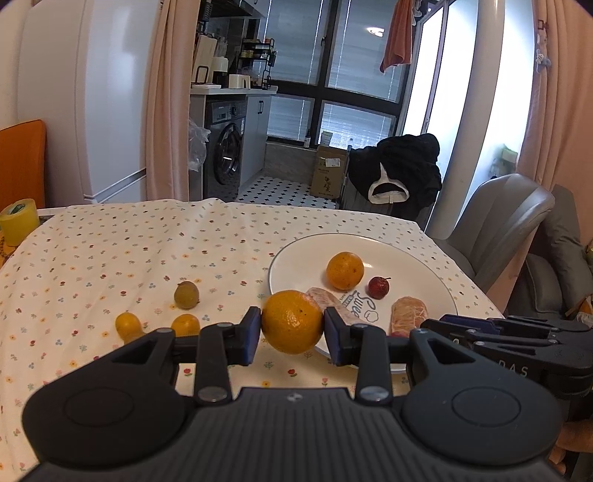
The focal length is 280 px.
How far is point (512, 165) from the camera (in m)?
0.936
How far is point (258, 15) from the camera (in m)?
1.783
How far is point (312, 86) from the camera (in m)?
2.348
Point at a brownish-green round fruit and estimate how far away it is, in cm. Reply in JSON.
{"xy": [186, 293], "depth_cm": 25.0}
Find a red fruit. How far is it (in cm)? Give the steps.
Location: (377, 288)
Endpoints: (376, 299), (379, 276)
Span in the image = √((379 − 376)² + (299 − 276)²) = 23 px
Physical span ≈ 2.6 cm
Distance from the camera = focal length × physical span ÷ span in the image = 280 × 2.6 ÷ 23 = 31.7 cm
